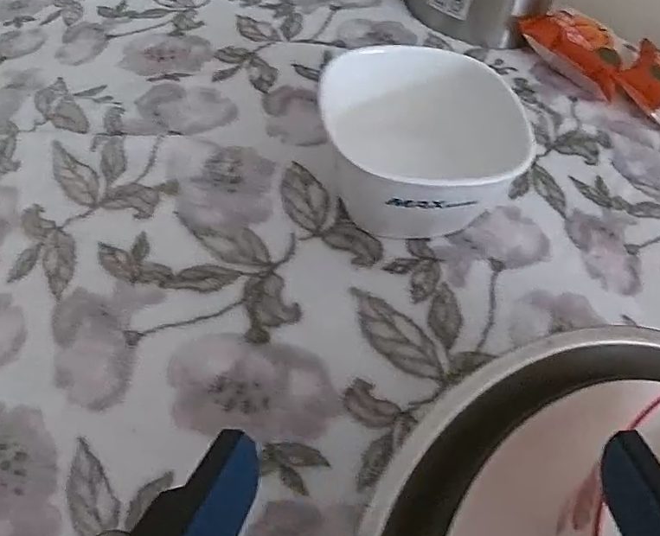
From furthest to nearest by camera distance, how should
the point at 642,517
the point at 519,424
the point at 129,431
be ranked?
the point at 129,431
the point at 519,424
the point at 642,517

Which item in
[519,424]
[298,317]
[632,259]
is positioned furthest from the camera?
[632,259]

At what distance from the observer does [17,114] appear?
0.330 meters

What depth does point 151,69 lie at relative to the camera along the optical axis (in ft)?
1.178

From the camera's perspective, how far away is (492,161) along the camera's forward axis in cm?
27.6

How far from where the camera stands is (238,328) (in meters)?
0.257

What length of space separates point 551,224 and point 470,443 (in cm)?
18.4

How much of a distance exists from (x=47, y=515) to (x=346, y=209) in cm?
21.9

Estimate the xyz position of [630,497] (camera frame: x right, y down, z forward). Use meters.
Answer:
(0.056, 0.044, 0.083)

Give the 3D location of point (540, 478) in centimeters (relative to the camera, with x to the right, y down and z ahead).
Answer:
(7.4, 7.6, 16.9)

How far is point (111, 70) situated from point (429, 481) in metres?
0.355

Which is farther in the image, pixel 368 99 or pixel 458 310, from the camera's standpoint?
pixel 368 99

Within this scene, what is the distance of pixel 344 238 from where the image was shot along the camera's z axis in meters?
0.289

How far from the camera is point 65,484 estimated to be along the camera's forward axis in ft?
0.685

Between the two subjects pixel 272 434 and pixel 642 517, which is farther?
pixel 272 434

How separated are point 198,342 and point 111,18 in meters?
0.320

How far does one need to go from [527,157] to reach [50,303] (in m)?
0.258

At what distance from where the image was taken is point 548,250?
29.5 cm

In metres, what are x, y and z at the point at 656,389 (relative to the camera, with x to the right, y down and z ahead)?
(0.132, 0.050, 0.183)

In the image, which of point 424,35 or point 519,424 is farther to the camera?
point 424,35

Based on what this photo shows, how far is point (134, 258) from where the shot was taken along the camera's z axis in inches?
10.79

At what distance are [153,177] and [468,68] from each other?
196mm

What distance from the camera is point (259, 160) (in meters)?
0.314
